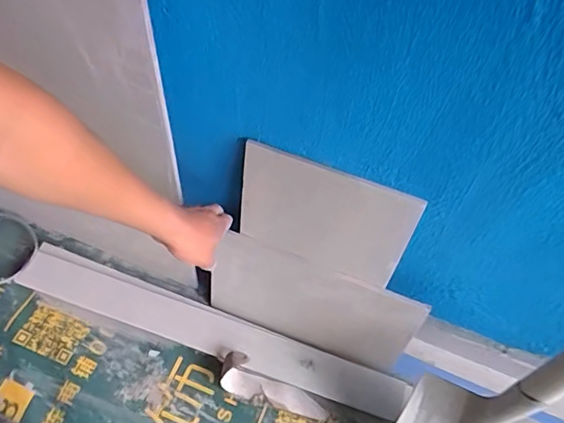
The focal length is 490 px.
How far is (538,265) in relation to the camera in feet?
2.012

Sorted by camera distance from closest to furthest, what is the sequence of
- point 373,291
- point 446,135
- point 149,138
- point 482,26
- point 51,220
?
point 482,26
point 446,135
point 149,138
point 373,291
point 51,220

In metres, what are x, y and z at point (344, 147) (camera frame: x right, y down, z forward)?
(0.074, -0.076, 0.580)

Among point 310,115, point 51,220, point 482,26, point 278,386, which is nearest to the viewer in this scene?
point 482,26

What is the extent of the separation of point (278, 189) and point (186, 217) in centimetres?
15.7

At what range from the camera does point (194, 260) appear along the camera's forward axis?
23.47 inches

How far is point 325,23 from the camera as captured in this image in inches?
18.00

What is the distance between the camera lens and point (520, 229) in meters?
0.575

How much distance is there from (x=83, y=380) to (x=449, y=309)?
63.4 cm

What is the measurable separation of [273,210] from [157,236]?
0.207 m

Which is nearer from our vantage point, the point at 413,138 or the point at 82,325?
the point at 413,138

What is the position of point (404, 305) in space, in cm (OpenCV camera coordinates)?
(18.0, 13.8, 72.2)

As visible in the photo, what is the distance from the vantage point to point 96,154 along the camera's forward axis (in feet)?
1.381

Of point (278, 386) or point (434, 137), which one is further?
point (278, 386)

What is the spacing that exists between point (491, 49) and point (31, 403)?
0.873 meters

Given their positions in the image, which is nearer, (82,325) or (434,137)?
(434,137)

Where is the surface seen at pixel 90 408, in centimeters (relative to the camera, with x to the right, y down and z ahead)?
(-32.4, 33.4, 83.0)

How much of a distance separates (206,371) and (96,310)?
0.236 metres

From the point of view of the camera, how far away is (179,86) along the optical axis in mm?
592

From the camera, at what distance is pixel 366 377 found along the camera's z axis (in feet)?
2.836

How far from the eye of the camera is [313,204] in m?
0.666

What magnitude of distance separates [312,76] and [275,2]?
90 mm

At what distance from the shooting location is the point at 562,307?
0.662 meters
